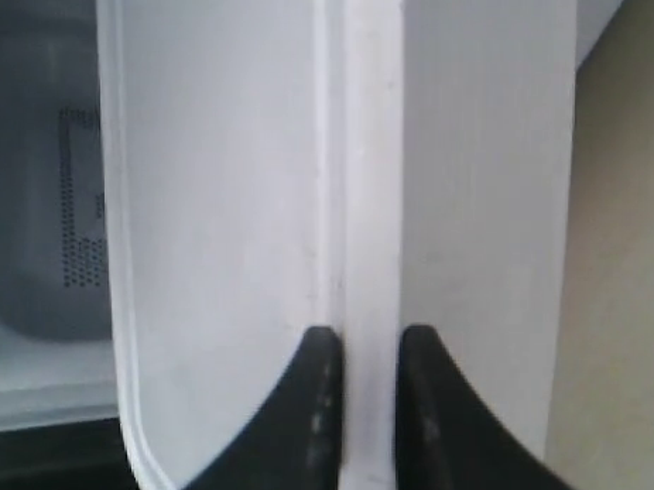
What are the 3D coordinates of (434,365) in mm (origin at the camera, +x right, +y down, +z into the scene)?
(16, 17, 102)

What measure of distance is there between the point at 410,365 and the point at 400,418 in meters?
0.011

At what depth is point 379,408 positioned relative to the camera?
0.109m

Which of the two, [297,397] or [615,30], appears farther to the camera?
[615,30]

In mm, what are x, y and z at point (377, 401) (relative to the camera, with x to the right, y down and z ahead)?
(8, 24, 109)

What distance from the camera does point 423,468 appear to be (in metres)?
0.087

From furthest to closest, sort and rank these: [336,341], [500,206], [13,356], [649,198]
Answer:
[13,356]
[649,198]
[500,206]
[336,341]

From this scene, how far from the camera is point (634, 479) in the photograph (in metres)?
0.252

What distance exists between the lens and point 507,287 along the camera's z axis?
0.579ft

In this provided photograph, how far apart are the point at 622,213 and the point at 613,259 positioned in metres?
0.018

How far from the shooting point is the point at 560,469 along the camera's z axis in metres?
0.288

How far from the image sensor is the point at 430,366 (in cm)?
10.1

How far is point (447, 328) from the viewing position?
0.172 meters

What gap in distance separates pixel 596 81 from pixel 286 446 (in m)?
0.226

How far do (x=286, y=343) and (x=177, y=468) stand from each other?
0.079 metres

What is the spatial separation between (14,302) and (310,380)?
264 mm

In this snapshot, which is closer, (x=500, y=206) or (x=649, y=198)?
(x=500, y=206)

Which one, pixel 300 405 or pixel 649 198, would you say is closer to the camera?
pixel 300 405

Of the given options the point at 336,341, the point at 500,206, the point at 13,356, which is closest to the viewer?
the point at 336,341

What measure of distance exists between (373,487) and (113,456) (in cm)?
22.7

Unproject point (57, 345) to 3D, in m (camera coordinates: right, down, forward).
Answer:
(-0.117, 0.043, 0.317)

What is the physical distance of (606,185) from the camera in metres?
0.258

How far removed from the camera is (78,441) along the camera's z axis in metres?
0.306
